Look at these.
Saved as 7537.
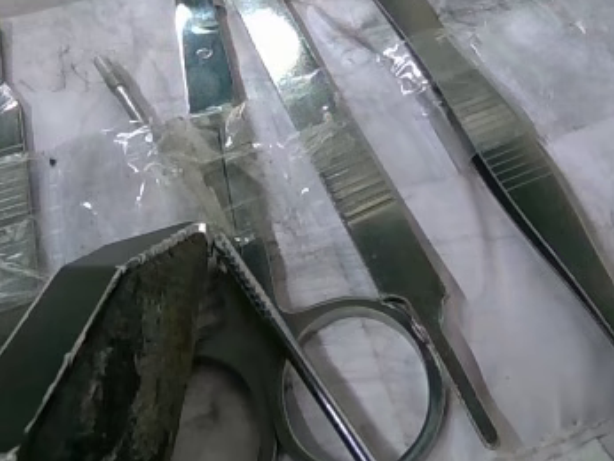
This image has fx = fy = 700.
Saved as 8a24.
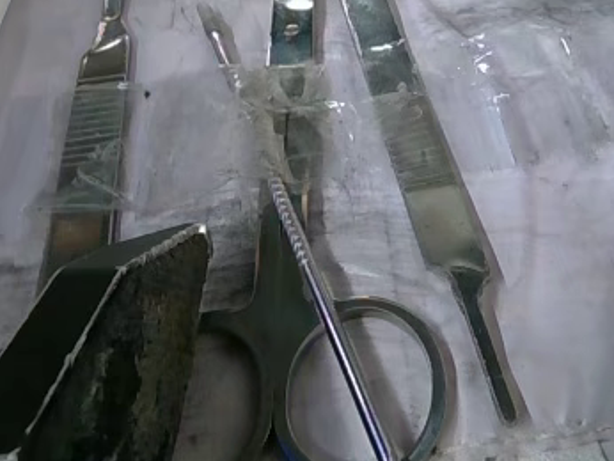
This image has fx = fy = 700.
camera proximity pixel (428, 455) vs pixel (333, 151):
Pixel (428, 455).
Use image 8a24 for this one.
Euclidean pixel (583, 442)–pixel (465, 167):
4.6 centimetres.
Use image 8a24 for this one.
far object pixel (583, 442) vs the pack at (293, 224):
The pack at (293, 224).
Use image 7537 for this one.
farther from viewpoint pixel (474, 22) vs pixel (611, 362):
Pixel (474, 22).
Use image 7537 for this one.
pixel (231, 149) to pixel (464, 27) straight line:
5.1 centimetres.
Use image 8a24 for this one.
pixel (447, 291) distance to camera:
9.9 centimetres.
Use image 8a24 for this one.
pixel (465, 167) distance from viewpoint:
11.0 centimetres.
